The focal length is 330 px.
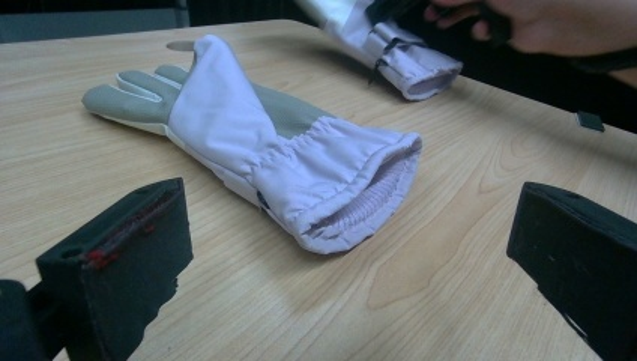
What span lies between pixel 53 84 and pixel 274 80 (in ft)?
0.658

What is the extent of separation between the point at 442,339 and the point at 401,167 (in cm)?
9.8

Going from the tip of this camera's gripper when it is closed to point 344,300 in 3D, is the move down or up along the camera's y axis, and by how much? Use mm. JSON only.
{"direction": "down", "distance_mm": 46}

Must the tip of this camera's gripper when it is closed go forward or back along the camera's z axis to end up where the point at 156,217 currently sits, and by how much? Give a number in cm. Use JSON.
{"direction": "back", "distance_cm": 4.3}

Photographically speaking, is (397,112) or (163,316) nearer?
(163,316)

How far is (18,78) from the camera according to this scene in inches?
11.45

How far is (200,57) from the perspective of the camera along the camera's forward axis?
0.753 feet

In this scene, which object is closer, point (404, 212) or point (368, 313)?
point (368, 313)

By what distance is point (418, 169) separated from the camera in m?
0.242

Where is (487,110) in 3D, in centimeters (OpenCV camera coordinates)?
(17.9, -7.5, 34.5)

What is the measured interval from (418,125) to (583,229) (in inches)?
9.56

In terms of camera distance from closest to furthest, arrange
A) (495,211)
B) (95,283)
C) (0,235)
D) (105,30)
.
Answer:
(95,283), (0,235), (495,211), (105,30)

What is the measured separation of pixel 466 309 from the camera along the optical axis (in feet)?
0.490

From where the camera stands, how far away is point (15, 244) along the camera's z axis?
151mm

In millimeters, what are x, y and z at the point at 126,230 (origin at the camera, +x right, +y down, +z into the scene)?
(-37, 10, 62)

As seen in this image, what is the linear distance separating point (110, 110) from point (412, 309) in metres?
0.239

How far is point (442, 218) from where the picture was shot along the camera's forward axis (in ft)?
0.652

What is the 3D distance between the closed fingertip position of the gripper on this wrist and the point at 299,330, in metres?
0.060

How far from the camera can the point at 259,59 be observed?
405mm

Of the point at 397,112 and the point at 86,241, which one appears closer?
the point at 86,241

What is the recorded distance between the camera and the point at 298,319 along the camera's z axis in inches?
5.38

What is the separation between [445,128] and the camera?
0.300 metres

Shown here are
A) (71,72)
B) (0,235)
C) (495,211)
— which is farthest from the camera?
(71,72)

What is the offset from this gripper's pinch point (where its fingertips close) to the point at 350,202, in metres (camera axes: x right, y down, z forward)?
(0.006, 0.003, 0.048)

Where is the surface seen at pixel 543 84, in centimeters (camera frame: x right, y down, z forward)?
(28.0, -11.9, 40.3)

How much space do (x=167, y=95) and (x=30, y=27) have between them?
4.739 feet

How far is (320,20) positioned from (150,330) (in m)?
0.361
